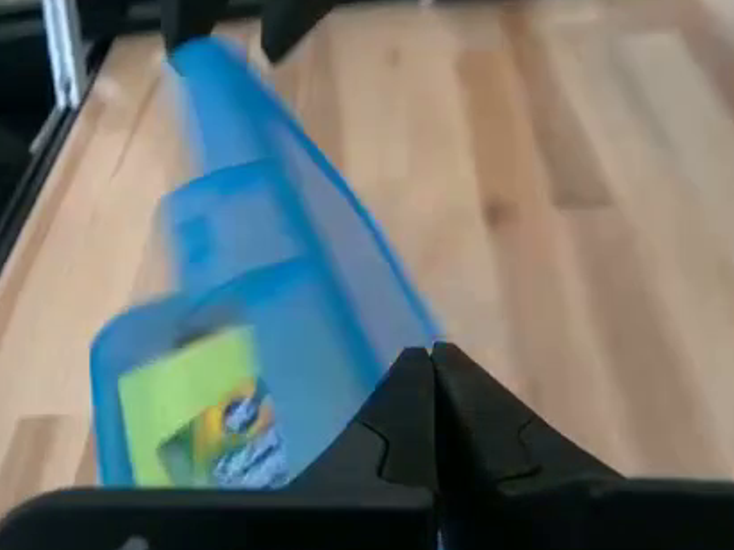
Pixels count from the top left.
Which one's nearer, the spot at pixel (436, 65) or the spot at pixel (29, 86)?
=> spot at pixel (436, 65)
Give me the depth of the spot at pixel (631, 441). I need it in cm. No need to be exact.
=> 26
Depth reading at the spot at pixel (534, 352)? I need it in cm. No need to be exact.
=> 30
